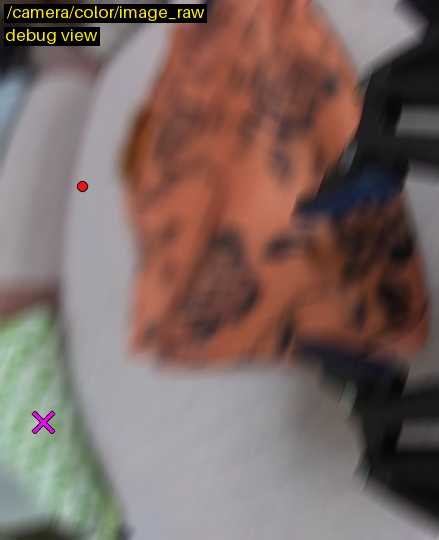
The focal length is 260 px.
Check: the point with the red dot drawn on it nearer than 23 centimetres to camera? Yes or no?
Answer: no
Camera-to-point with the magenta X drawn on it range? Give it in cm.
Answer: The camera is 32.3 centimetres from the point with the magenta X drawn on it.
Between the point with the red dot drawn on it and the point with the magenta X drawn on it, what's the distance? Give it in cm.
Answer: Close to 44.9 centimetres.
